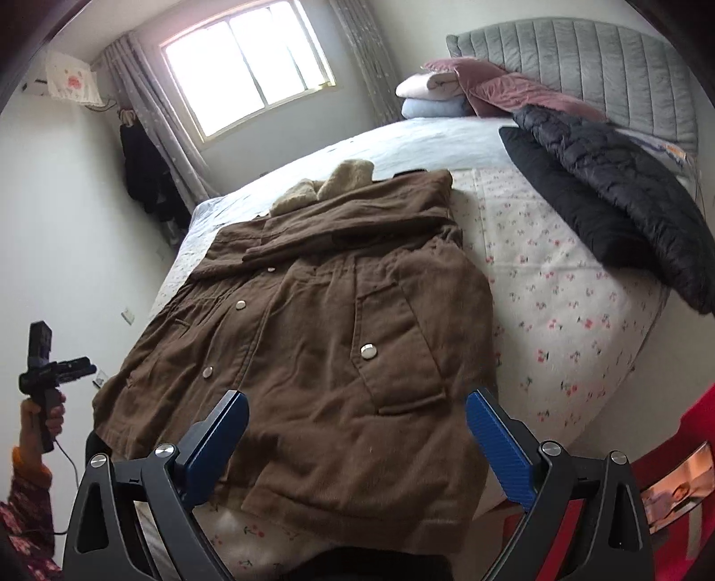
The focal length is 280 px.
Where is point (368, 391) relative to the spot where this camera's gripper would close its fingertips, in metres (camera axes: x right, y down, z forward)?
(0.006, 0.025, 0.086)

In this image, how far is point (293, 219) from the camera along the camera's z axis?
52.6cm

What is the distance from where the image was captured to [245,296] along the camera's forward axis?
38.1 cm

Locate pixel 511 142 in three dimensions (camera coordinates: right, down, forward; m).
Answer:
(0.388, -0.441, 0.521)

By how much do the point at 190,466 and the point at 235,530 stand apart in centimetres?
18.6

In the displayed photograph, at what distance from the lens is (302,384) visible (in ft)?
0.799

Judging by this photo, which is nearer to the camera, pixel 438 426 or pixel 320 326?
pixel 438 426

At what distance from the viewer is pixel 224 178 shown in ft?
6.843

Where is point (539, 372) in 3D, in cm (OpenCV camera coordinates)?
(15.9, 5.0, 20.2)

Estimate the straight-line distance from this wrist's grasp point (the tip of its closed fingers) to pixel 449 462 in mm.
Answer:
92

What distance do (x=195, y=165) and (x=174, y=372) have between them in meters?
2.277

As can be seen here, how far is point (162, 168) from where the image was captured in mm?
1542

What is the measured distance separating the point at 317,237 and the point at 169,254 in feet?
7.285

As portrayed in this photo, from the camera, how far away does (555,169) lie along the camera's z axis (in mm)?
355

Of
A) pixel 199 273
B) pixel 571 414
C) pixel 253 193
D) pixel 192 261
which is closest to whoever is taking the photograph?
pixel 571 414

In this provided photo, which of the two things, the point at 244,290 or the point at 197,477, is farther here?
the point at 244,290

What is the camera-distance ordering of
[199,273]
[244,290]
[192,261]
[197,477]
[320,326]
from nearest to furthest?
[197,477]
[320,326]
[244,290]
[199,273]
[192,261]

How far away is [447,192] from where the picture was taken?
16.64 inches

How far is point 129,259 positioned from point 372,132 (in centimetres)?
186.1

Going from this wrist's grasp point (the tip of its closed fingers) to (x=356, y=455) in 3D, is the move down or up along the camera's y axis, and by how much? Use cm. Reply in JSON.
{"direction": "down", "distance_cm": 6.1}

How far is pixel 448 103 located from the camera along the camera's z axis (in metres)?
1.172

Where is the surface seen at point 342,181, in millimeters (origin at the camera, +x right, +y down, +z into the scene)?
(-35, -289, 544)

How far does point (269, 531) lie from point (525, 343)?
0.909ft

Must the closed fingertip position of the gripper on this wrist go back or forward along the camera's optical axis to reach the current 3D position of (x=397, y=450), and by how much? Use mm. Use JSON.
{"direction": "forward", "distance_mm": 43}

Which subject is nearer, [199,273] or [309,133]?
[199,273]

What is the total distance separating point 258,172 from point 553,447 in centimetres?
273.0

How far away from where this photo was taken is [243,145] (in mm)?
2003
